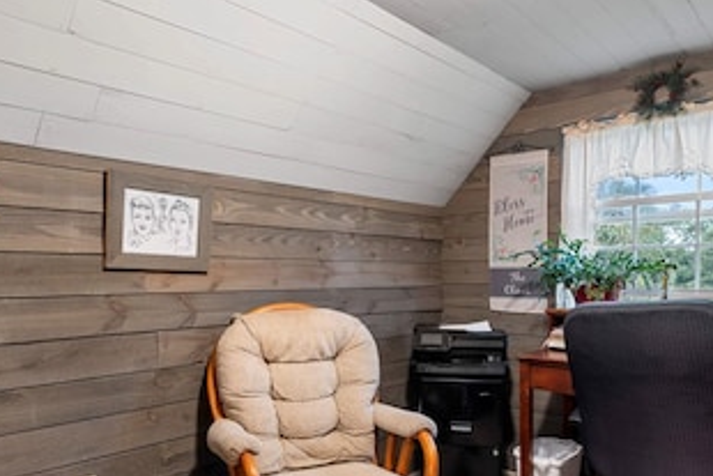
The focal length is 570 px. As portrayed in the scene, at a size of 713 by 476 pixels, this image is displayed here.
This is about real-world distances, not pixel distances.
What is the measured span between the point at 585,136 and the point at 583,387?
1457mm

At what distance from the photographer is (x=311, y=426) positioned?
2.06 metres

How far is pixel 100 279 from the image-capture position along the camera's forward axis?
1.88m

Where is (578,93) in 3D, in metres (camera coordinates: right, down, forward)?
(1.13, -0.72, 3.01)

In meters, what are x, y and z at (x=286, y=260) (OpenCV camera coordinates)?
(-0.31, 0.11, 2.50)

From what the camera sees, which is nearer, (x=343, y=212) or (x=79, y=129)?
(x=79, y=129)

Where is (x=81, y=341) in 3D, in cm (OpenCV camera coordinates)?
(-89, 34, 182)

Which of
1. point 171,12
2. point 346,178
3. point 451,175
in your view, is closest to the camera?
point 171,12

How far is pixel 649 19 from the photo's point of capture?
2341mm

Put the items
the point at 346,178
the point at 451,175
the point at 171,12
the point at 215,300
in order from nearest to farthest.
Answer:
the point at 171,12, the point at 215,300, the point at 346,178, the point at 451,175

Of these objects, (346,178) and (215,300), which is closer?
(215,300)

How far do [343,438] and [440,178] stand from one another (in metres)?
1.64

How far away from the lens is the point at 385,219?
119 inches

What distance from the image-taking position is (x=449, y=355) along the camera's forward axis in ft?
9.08

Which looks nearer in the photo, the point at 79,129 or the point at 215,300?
the point at 79,129

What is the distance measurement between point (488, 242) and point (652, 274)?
2.89 ft

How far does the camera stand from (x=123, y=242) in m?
1.93

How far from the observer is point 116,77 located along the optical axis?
179cm

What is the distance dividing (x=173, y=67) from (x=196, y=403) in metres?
1.19

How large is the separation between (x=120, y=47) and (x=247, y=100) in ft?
1.61

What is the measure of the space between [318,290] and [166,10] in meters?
1.33

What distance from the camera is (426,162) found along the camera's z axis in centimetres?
305

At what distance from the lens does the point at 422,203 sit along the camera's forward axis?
3267 millimetres
